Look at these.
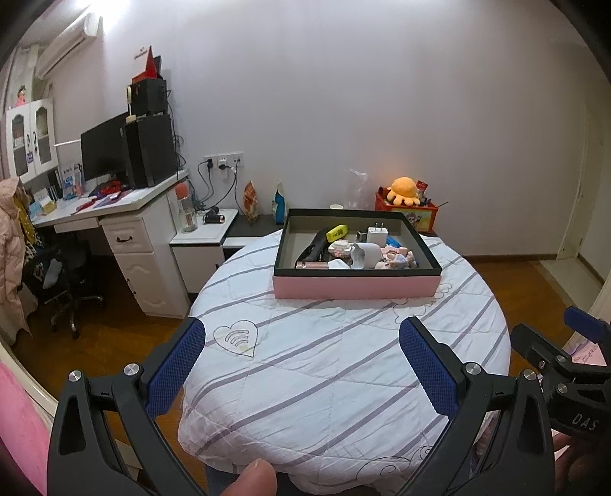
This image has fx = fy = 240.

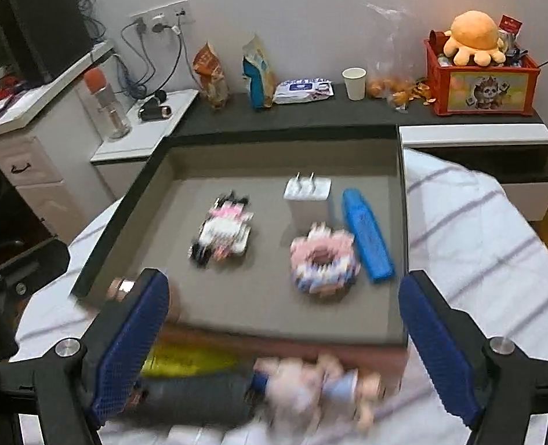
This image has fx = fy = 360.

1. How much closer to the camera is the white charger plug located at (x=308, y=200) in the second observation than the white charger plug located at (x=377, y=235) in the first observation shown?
15.0 cm
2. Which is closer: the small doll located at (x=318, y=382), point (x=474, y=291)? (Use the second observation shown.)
the small doll located at (x=318, y=382)
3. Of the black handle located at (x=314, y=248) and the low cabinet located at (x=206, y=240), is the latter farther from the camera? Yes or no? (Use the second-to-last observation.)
yes
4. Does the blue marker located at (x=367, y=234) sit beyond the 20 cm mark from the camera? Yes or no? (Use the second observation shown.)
yes
